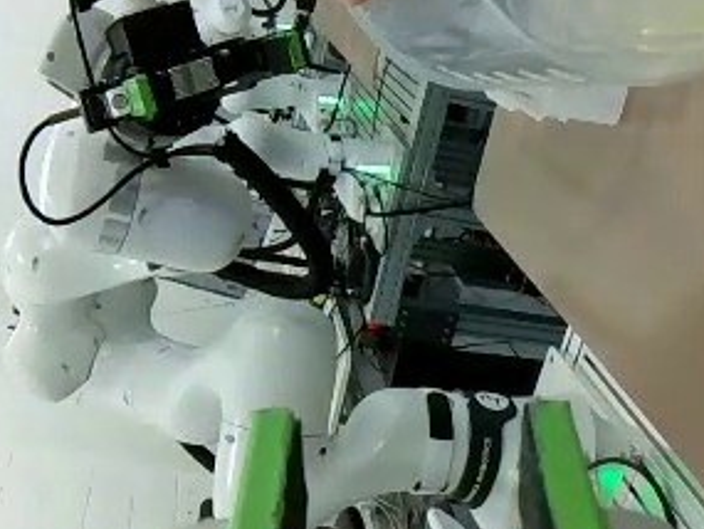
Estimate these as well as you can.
Query: In this picture, how far from the camera is the spot at pixel x=263, y=287? Round it.
Result: 0.78 m
Query: Ranking the spot at pixel x=547, y=201 and the spot at pixel x=154, y=362 by distance from the camera, which comes out farther?
Result: the spot at pixel x=154, y=362
Query: Give me the depth of the spot at pixel x=443, y=290. Round it.
Result: 2.24 m
Query: Give the 3D distance separating the spot at pixel x=154, y=362 and the spot at pixel x=398, y=456. Round it.
Result: 0.30 m
